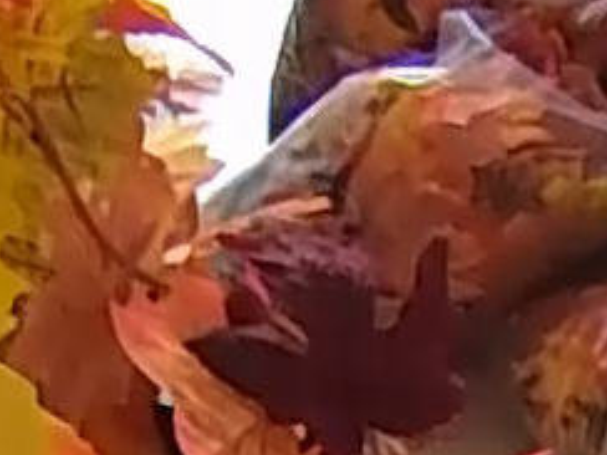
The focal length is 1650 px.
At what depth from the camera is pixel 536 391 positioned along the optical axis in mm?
1333

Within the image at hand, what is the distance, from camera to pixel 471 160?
133.3 cm

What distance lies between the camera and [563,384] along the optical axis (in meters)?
1.262

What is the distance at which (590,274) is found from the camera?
4.589 ft

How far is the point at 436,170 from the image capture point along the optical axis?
1.324 meters

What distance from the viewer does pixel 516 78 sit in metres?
1.326

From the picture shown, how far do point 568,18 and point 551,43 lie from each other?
38mm

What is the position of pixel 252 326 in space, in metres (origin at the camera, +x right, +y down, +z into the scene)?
(-0.014, 0.029, 0.494)

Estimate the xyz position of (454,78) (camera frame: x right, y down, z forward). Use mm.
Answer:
(121, -120, 1324)

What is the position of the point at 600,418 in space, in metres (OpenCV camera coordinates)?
(0.223, 0.145, 1.233)

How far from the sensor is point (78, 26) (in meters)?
0.511

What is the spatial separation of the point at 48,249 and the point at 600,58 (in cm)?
109.8

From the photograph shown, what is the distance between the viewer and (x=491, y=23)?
1.457m

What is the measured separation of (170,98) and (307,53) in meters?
0.350

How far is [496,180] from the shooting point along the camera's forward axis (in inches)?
52.85
